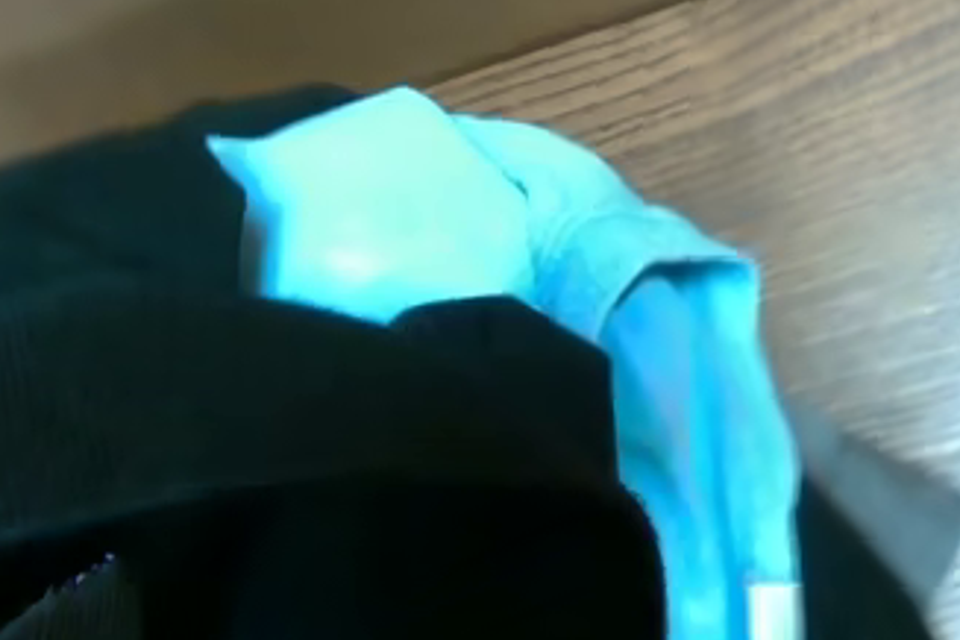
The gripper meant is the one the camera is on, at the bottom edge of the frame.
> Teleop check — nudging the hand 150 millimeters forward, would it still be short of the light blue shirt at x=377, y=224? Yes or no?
No
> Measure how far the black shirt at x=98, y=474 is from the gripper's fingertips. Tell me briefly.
My estimate: 52 millimeters.
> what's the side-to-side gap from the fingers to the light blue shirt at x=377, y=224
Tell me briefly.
Close to 42 millimeters left.
